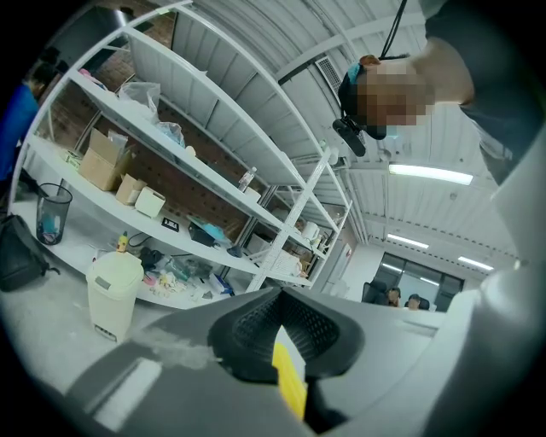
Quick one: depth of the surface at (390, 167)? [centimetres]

Looks like 133.2 cm.

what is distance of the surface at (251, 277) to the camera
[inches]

Estimated at 64.7 in.

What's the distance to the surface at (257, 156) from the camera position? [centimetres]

104.6 cm, roughly.

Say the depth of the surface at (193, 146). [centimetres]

Roughly 99.2 cm from the viewpoint.

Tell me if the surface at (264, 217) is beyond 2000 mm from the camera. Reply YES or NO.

NO

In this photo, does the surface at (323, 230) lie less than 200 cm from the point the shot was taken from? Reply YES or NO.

NO

